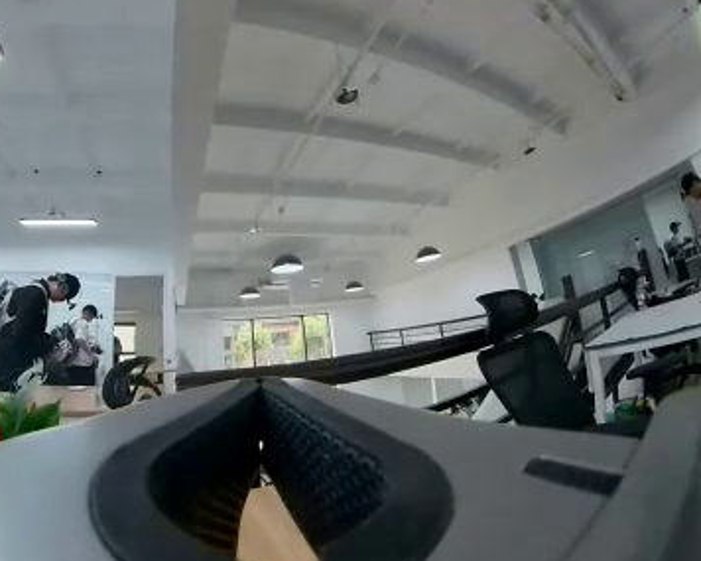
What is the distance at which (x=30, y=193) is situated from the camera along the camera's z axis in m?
3.08

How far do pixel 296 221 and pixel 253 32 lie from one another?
4.42 metres

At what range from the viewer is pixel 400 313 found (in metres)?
7.35

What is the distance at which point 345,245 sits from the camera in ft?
24.69

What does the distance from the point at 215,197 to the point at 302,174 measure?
5.454 ft

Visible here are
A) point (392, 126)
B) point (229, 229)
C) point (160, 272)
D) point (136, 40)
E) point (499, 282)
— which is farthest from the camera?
point (499, 282)

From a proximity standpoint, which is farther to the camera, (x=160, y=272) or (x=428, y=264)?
(x=428, y=264)

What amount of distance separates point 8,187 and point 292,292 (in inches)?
248.75

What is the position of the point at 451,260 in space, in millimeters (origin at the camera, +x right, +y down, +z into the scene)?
(2323, -416, 6989)

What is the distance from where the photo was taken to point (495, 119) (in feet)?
14.99

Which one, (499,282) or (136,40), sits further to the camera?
(499,282)

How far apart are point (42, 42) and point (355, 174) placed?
508.3cm

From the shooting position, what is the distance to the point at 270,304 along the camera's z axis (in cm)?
683.1

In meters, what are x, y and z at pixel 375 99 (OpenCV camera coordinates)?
(0.439, -2.378, 3.623)

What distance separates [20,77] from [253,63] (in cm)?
267.5

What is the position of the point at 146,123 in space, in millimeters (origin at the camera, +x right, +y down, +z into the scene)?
(-2489, -1999, 2813)

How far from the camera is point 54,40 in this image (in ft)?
4.22

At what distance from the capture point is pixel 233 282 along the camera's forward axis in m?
6.63

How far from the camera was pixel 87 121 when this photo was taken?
7.811 feet

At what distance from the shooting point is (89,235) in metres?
4.15

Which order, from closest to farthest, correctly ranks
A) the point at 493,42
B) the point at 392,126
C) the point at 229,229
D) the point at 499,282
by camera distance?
1. the point at 493,42
2. the point at 392,126
3. the point at 229,229
4. the point at 499,282

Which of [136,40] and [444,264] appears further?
[444,264]

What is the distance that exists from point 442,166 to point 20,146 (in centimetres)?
730.2
